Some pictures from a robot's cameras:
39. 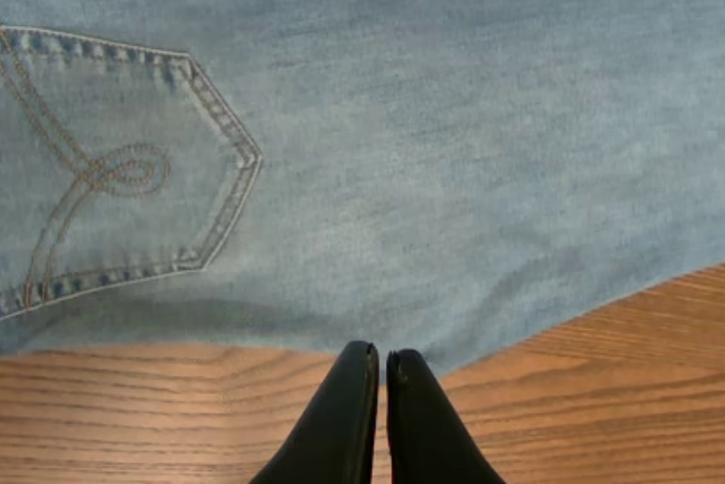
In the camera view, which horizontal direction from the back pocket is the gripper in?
right
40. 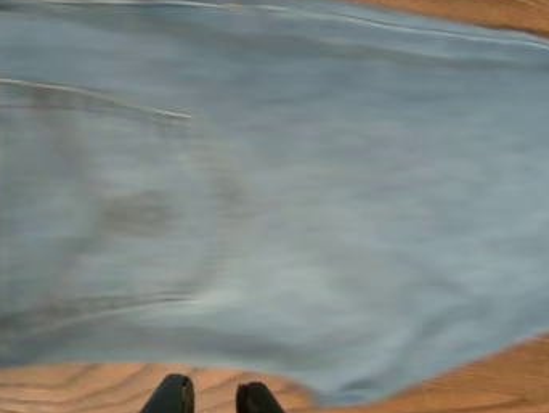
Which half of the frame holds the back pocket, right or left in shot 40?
left
